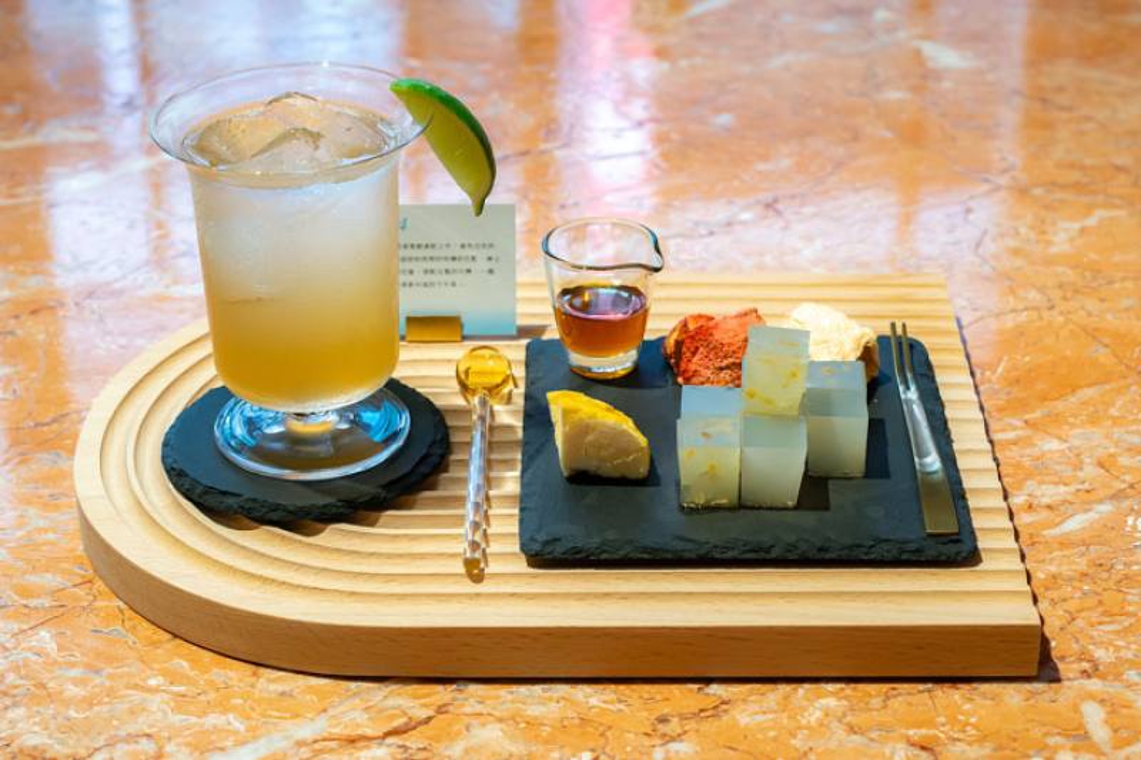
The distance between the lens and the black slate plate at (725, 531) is 31.2 inches.
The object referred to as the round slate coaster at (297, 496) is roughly 3.9 inches long.
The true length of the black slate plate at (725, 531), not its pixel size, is 6.1 inches.
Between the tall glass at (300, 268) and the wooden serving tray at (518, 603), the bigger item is the wooden serving tray.
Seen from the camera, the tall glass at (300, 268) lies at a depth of 31.3 inches.
